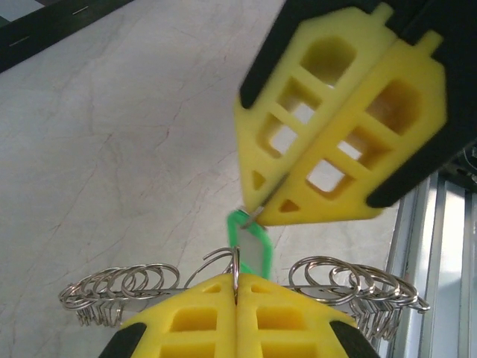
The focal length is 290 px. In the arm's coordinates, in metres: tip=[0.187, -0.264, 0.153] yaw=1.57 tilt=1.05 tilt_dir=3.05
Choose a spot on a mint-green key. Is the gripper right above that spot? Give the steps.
Mint-green key: pixel (250, 242)
Where the gripper would land: (207, 336)
Offset right in the image ≈ 0.006 m
Offset up in the image ≈ 0.017 m
Image right, in the arm's axes = (cos(yaw), sin(yaw)) = (cos(1.57), sin(1.57)) = (0.001, 1.000)
Image up, in the arm's axes = (-sin(yaw), cos(yaw)) = (-1.000, 0.001)
Move = offset right × image right + offset up × image up = 0.006 × (0.001, 1.000) + 0.017 × (-1.000, 0.001) = (-0.017, 0.006) m
New position = tip + move = (0.187, -0.264) + (-0.017, 0.006) = (0.170, -0.258) m
Distance to move = √((-0.017)² + 0.006²) = 0.018 m
Lined up (within 0.02 m)? 0.018 < 0.02, so yes
